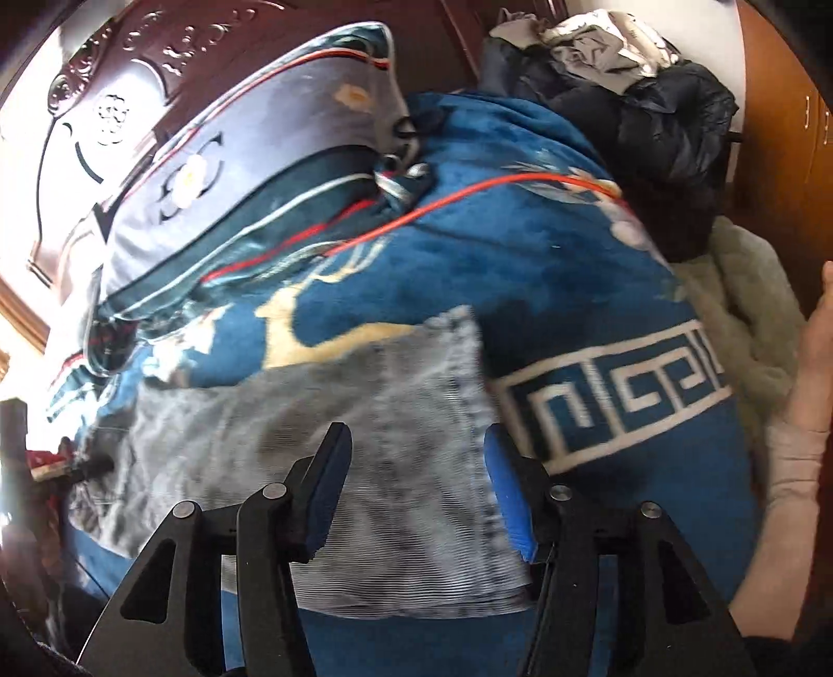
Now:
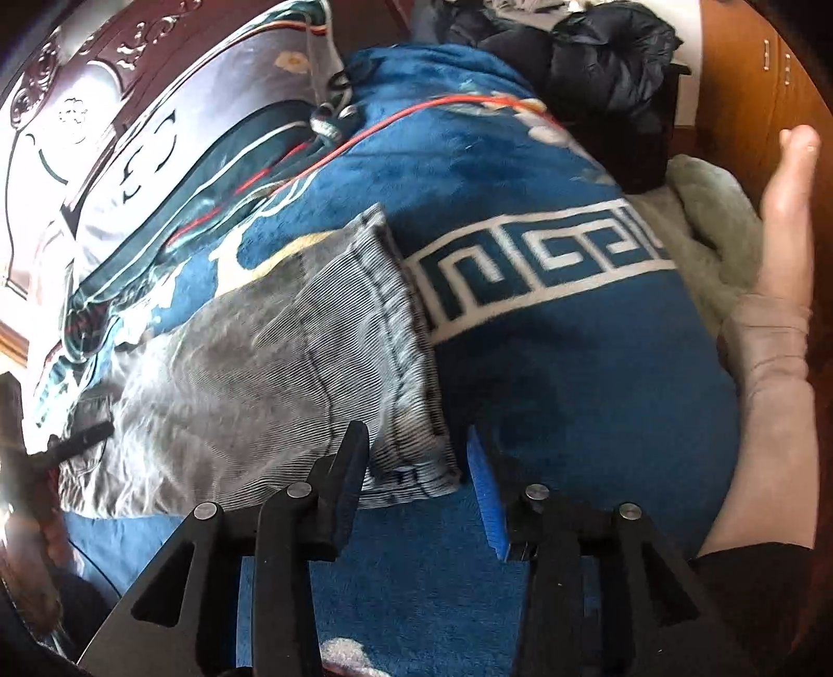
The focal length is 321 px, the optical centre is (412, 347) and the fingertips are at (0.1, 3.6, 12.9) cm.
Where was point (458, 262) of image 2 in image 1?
[551, 401]
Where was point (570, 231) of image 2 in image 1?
[651, 365]
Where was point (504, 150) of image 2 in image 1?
[592, 254]
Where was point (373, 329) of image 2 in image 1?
[460, 458]
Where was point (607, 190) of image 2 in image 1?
[683, 309]
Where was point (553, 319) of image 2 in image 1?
[630, 463]
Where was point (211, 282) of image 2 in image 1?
[260, 344]
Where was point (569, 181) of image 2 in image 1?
[653, 300]
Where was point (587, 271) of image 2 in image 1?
[662, 413]
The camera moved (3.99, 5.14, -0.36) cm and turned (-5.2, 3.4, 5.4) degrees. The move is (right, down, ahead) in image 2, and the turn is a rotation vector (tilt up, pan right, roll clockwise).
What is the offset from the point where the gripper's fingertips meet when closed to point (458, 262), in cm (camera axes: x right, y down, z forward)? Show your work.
Match in image 1: (551, 401)
Lens distortion: small
Without the rotation = (551, 401) rotated by (5.2, -3.4, -5.4) degrees = (531, 359)
Parallax in y = 359 - 262 = 97 px
Pixels from centre = 359 - 347 = 12 px
Depth = (focal length * move down - pixels from centre * move ahead) / parallax = (321 * 5.14 - 12 * (-0.36)) / 97 = (1649.94 - (-4.32)) / 97 = 1654.26 / 97 = 17.1 cm
Right of the camera = (x - centre x) * depth / focal length = (458 - 412) * 17.1 / 321 = 2.5 cm
Down from the camera = (y - centre y) * depth / focal length = (262 - 347) * 17.1 / 321 = -4.5 cm
Offset = (right, down, depth) - fingertips = (2.5, -4.5, 17.1) - (0.1, 3.6, 12.9) = (2.4, -8.1, 4.2) cm
Is that point where the fingertips would close? no
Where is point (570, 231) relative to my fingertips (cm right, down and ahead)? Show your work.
Match in image 1: (651, 365)
Lens distortion: too large to triangulate
Depth: about 16.3 cm
Right of the camera: about 9.3 cm
Down from the camera: about -6.8 cm
Offset = (right, down, depth) - fingertips = (9.3, -6.8, 16.3) - (0.1, 3.6, 12.9) = (9.2, -10.4, 3.4) cm
Is that point where the fingertips would close? no
